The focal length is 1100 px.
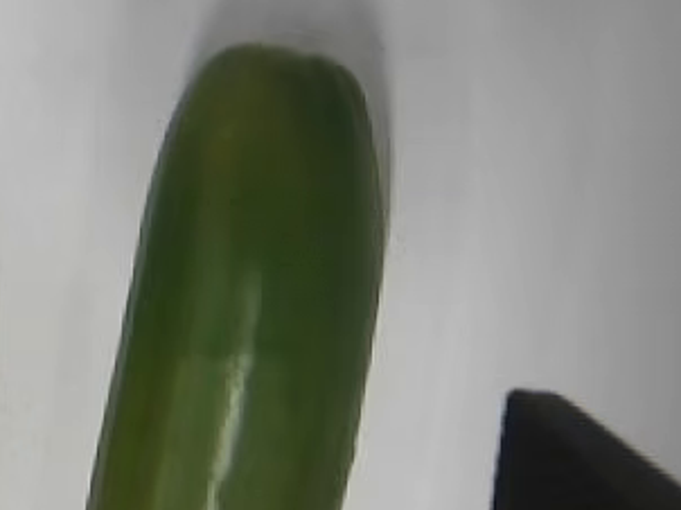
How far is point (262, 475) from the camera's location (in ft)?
0.626

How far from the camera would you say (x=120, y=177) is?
22.9 centimetres

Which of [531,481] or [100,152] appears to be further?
[100,152]

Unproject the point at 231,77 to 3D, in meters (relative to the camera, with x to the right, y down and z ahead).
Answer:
(-0.019, -0.032, 0.197)

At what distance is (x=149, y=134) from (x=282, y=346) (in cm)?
6.3

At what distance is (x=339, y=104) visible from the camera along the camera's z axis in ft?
0.654

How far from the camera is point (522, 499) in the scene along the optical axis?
0.114 m

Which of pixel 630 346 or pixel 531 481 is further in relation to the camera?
pixel 630 346

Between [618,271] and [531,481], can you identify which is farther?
[618,271]

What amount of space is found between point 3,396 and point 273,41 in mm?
97

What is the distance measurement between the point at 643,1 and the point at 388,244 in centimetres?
6.7

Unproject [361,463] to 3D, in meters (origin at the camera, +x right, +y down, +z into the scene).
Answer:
(0.004, 0.045, 0.240)

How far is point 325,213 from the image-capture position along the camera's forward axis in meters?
0.193

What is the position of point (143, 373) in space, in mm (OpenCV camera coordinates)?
(-34, 21, 191)

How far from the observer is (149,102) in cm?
22.6

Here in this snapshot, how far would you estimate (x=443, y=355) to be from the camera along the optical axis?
0.773ft

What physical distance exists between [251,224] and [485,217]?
6.3cm

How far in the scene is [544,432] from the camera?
11.0 cm

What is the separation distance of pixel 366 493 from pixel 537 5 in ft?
0.350

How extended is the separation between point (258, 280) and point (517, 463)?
0.081 metres

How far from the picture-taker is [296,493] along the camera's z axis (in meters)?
0.196
